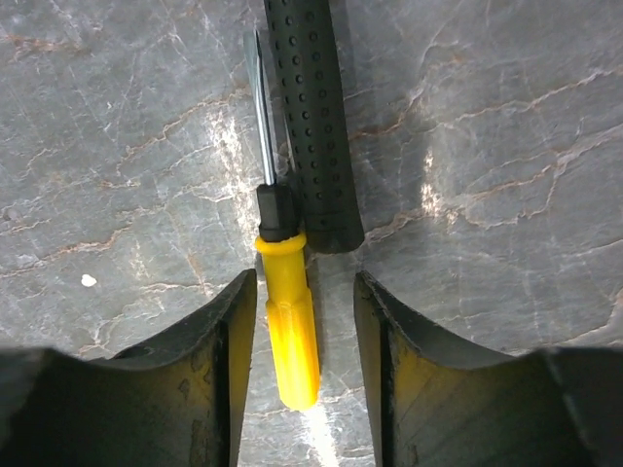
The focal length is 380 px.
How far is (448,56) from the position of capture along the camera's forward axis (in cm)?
11.9

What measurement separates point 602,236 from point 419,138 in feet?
0.24

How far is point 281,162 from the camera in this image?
13.8cm

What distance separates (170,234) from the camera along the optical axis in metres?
0.16

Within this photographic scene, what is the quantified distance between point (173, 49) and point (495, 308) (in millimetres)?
153

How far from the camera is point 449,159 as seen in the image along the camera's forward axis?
131mm

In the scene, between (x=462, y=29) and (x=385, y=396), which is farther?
(x=462, y=29)

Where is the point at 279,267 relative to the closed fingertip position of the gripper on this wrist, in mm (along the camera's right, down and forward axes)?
(-9, -6, -12)

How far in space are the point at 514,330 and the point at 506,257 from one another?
3.3 centimetres

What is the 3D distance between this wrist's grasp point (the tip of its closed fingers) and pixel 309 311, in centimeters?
1.3

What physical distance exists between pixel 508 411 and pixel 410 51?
11.0 cm

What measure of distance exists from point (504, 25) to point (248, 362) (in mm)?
134

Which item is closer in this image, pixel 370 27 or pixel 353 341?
pixel 370 27

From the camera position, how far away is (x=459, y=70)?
120 millimetres

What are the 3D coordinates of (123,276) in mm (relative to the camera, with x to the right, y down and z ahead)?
(-83, 19, 168)

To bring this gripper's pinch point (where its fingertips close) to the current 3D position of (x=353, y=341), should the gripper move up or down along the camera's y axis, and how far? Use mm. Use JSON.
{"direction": "down", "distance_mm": 29}

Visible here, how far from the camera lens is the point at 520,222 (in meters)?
0.14

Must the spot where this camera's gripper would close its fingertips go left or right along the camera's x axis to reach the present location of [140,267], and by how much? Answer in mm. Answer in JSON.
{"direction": "left", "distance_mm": 71}

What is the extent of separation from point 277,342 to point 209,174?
71 mm

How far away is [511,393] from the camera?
0.141ft

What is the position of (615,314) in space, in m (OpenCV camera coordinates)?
(0.117, 0.030, 0.144)

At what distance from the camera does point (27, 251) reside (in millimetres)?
170

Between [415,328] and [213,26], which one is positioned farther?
[213,26]

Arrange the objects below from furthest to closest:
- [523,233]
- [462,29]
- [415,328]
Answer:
[523,233]
[462,29]
[415,328]

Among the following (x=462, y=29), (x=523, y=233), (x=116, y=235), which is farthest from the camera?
(x=116, y=235)

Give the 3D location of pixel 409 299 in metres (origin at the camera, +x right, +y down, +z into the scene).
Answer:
(0.040, 0.026, 0.153)

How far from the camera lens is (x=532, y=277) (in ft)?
0.47
